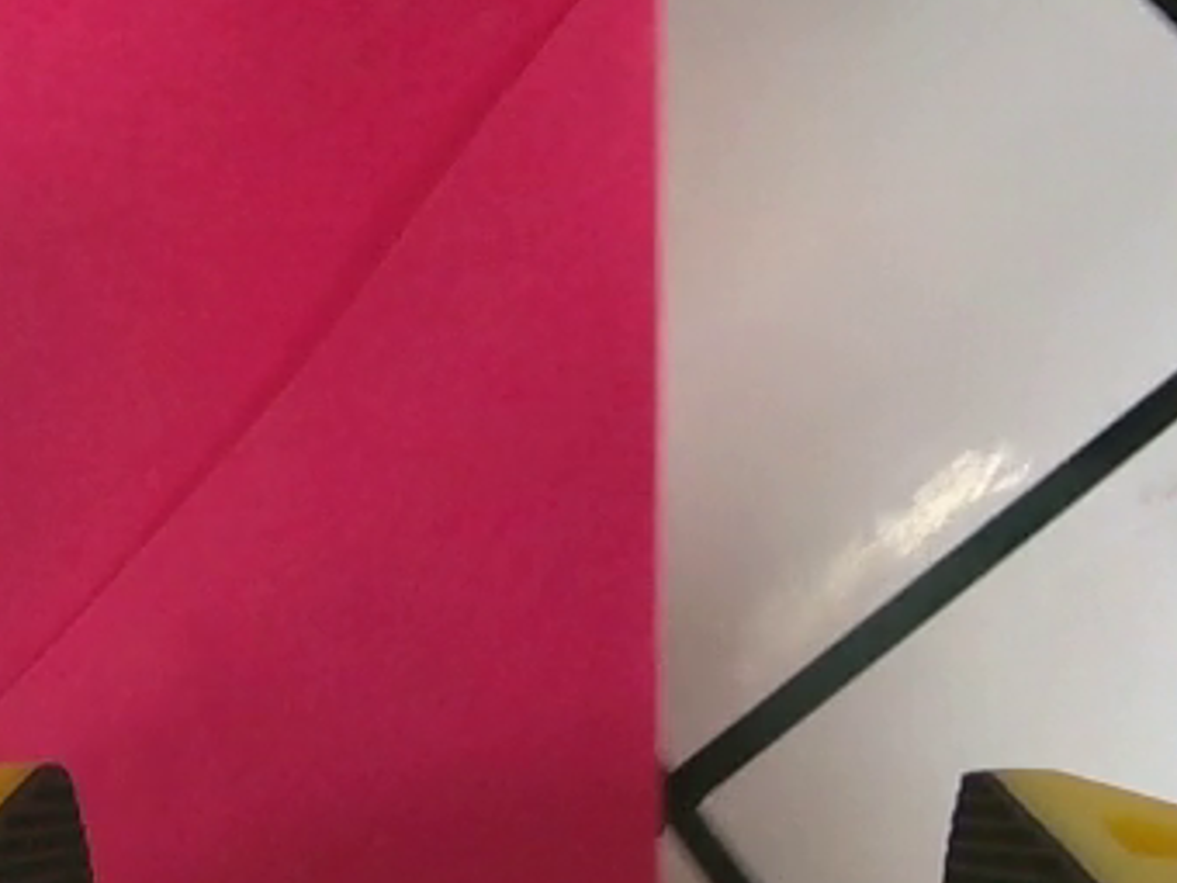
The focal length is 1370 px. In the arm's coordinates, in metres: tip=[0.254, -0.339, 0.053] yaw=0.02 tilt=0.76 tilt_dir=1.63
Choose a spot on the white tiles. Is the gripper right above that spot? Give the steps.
White tiles: at (1126, 185)
Going straight down, the gripper lands at: (527, 813)
Error right in the picture ≈ 0.067 m
Error up in the picture ≈ 0.066 m
Picture right, in the arm's axes = (cos(yaw), sin(yaw)) = (cos(0.02), sin(0.02)) = (1.000, 0.020)
Picture up, in the arm's axes = (-sin(yaw), cos(yaw)) = (-0.020, 1.000)
Move = error right × picture right + error up × picture up = 0.067 × (1.000, 0.020) + 0.066 × (-0.020, 1.000) = (0.066, 0.067) m
Target = tip + move = (0.254, -0.339) + (0.066, 0.067) = (0.320, -0.272) m
Distance to move = √(0.066² + 0.067²) = 0.094 m
Lined up (within 0.02 m)? 0.094 ≥ 0.02, so no
